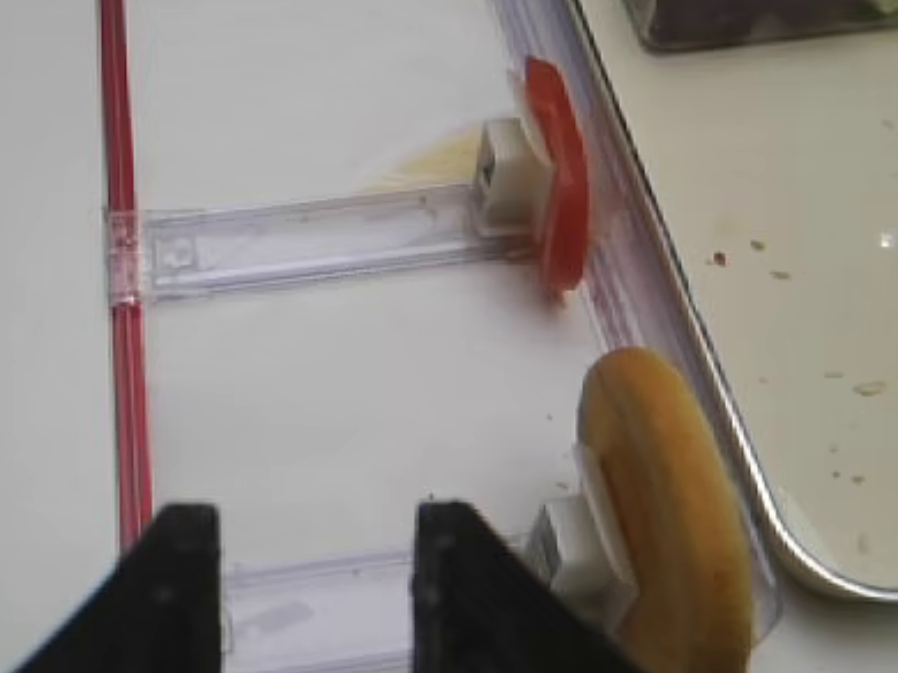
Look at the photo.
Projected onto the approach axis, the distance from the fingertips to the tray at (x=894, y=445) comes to 19.6 centimetres.
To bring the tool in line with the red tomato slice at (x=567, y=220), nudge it right.
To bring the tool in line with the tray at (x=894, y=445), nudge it right.
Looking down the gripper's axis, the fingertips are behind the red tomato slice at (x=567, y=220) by 22.5 centimetres.
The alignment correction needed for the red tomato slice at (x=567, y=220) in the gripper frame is 7.9 centimetres right and 2.5 centimetres down.
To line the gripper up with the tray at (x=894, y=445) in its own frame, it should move 17.4 centimetres right and 8.6 centimetres down.
